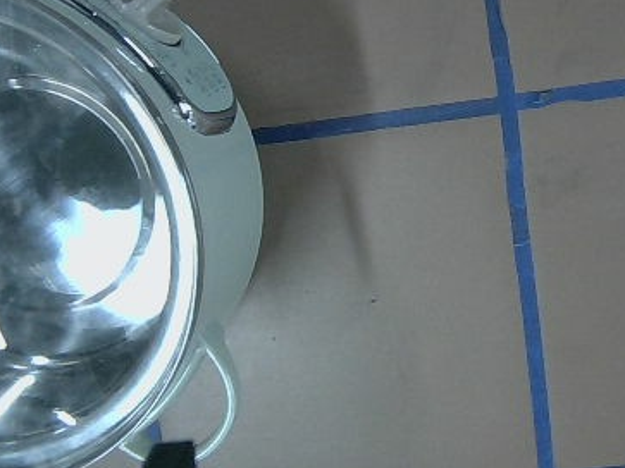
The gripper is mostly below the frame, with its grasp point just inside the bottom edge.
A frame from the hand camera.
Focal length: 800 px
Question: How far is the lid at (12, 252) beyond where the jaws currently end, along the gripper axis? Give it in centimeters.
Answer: About 28.9 centimeters.

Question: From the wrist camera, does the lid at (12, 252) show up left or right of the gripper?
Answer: Left.

